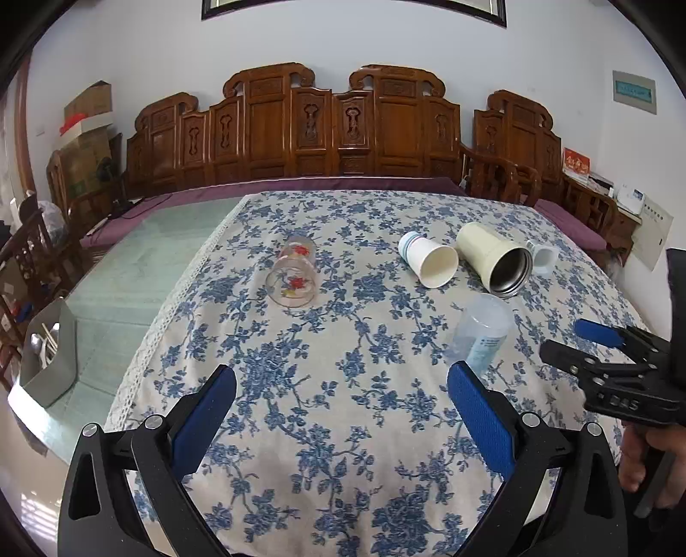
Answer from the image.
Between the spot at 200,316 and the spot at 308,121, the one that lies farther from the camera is the spot at 308,121.
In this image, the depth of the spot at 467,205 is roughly 68 centimetres.
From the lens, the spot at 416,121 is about 116 centimetres away.
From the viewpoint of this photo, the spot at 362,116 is 116 centimetres away.
